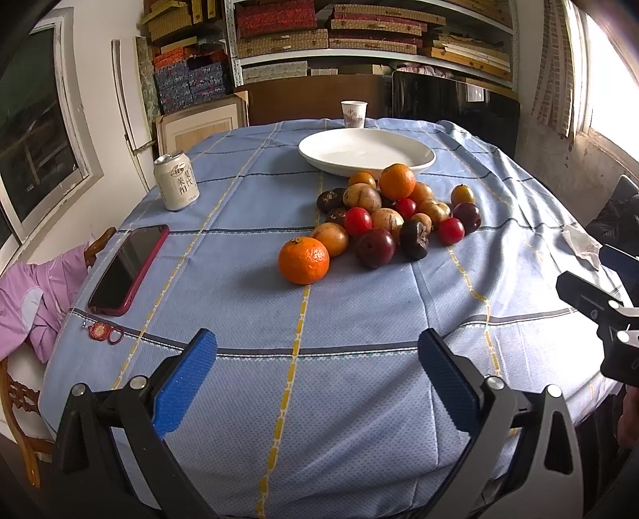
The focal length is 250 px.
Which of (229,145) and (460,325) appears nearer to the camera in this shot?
(460,325)

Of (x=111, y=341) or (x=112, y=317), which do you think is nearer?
(x=111, y=341)

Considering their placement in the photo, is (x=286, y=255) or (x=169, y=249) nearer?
(x=286, y=255)

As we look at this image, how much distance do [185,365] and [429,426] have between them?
0.14 m

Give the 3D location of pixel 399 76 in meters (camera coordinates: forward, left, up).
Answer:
(1.033, -0.470, 1.054)

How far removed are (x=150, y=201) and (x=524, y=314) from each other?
593mm

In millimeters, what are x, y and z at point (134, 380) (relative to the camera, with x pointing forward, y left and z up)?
(61, 63, -41)

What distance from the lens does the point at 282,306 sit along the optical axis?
0.697 ft

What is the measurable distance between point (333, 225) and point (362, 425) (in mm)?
187

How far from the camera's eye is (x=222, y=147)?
0.58 meters

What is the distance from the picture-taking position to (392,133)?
1.598ft

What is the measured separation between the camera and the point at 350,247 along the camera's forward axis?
10.31 inches

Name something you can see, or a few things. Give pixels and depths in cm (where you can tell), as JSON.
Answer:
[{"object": "empty white plate", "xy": [366, 154], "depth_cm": 45.6}, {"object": "drink can", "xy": [176, 187], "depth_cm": 33.2}, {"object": "key ring", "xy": [104, 331]}, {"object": "paper cup", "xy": [354, 114], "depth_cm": 58.0}, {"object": "red-cased phone", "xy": [130, 266], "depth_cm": 25.5}]

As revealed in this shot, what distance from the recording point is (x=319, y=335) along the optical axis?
0.18 metres

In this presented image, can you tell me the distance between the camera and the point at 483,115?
43.23 inches

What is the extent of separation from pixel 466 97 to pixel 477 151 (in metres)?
1.02

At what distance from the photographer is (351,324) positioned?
18.9 centimetres

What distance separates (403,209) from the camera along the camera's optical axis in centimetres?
28.1
